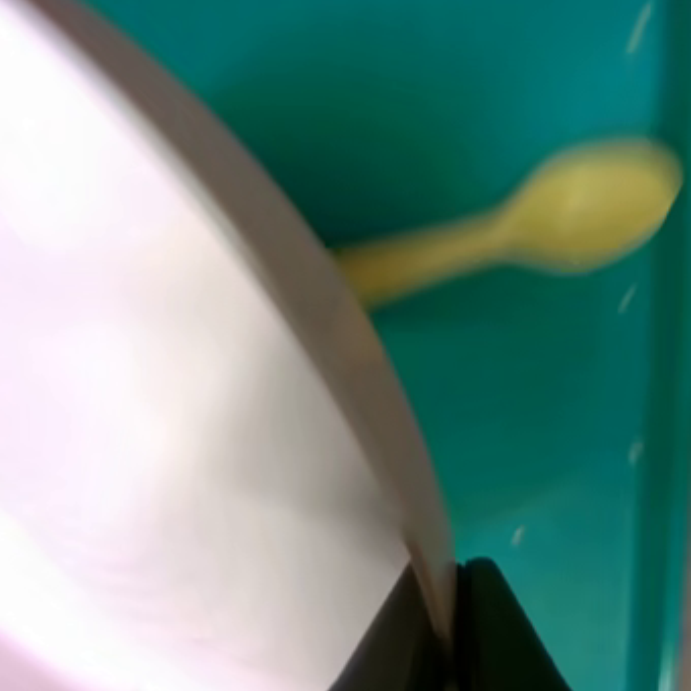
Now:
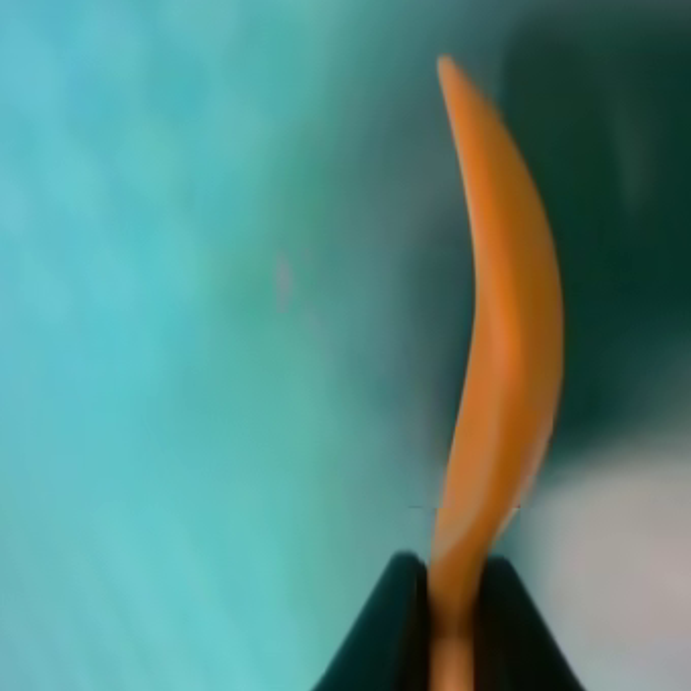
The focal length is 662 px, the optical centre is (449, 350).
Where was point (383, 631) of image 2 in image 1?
on the gripper
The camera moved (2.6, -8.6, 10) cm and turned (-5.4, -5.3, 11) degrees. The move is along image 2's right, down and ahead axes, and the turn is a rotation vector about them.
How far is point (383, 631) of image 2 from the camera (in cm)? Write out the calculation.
Same point in image 1: it moves with the camera, so can't triangulate
Estimated depth ≈ 7.0 cm
